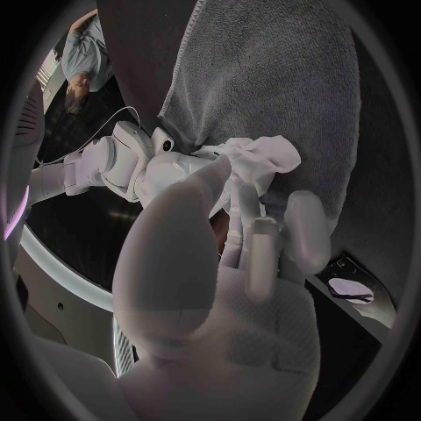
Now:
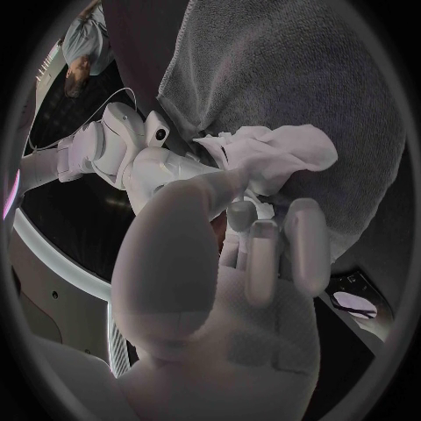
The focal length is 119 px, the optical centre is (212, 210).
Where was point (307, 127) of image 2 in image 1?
[277, 137]
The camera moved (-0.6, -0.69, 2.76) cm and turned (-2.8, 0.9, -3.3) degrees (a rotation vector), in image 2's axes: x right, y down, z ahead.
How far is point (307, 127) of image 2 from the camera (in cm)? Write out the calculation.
Same point in image 1: (277, 137)
Lens distortion: too large to triangulate
Depth: about 5.0 cm
